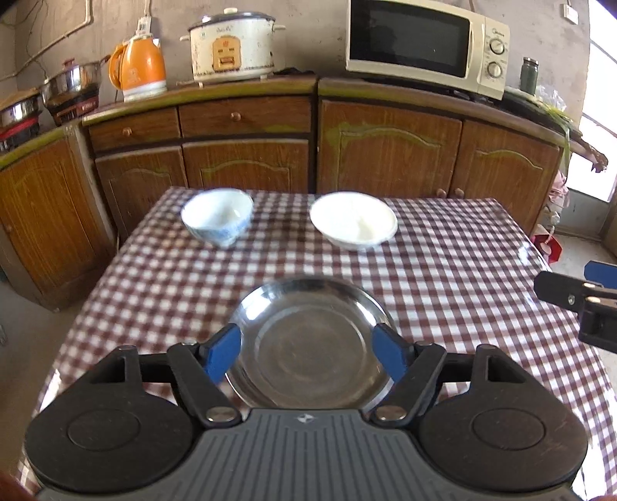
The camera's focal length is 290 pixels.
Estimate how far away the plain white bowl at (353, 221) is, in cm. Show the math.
Physical size ≈ 15.3 cm
Edge pixels: (311, 221), (397, 221)
Apparent size = 397 - 311 = 86 px
Distance = focal length × physical size / apparent size = 290 × 15.3 / 86 = 51.6 cm
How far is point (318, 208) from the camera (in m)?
0.513
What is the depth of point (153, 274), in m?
0.447
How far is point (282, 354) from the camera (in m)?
0.349
